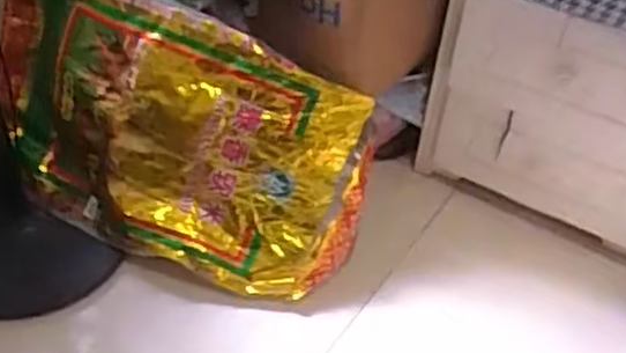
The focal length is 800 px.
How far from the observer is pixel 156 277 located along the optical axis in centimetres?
138.9

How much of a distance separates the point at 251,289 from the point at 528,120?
1.799 feet

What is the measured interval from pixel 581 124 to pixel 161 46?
0.699m

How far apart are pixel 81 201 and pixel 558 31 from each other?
2.794 ft

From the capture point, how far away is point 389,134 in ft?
5.273

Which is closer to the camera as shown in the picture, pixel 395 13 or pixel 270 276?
pixel 270 276

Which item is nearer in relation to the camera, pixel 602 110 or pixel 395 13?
pixel 602 110

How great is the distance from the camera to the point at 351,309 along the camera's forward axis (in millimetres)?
1392

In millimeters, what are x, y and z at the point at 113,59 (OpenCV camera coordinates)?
(-347, -204, 1382)

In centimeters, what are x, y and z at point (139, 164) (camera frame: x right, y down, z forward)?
(-30.2, -2.1, 137.0)

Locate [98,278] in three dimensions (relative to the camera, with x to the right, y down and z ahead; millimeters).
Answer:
(-382, 181, 1388)

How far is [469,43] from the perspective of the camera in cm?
135.4

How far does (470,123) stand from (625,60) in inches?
11.75

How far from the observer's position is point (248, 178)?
4.531ft

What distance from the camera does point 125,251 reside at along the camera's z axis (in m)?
1.405

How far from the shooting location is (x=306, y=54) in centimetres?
171.0

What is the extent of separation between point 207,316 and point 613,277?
71.4 centimetres

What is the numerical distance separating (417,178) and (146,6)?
2.007 feet

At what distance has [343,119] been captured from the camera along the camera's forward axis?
4.481 feet

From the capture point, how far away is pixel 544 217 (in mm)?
1525
